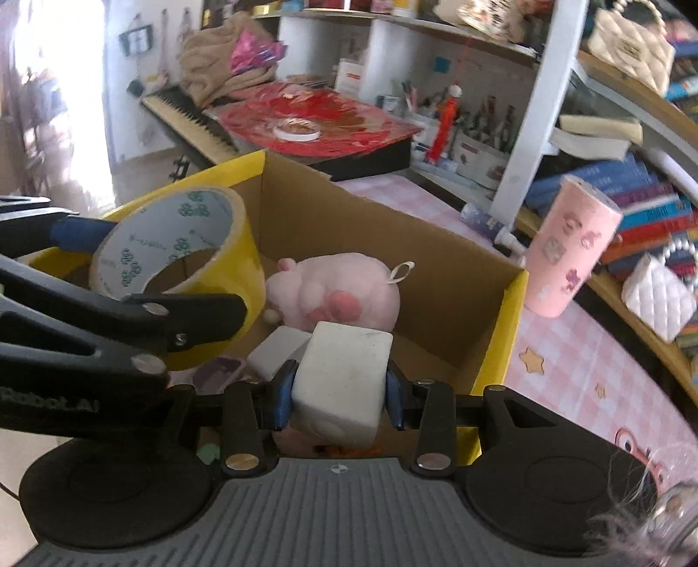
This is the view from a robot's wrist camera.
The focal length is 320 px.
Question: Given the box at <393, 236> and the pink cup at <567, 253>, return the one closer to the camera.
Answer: Between the box at <393, 236> and the pink cup at <567, 253>, the lens is nearest to the box.

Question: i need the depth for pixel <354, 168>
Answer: Seen from the camera, pixel <354, 168> lies at a depth of 20.1 inches.

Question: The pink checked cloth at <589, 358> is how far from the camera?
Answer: In this image, the depth of the pink checked cloth at <589, 358> is roughly 12.2 inches.

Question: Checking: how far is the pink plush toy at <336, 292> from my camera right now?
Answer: Measured from the camera, the pink plush toy at <336, 292> is 8.6 inches away.

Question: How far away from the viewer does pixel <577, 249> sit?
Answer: The estimated depth of pixel <577, 249> from the camera is 11.1 inches.

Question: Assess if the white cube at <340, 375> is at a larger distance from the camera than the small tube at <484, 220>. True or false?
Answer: false

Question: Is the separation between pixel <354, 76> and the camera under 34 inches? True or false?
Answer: true

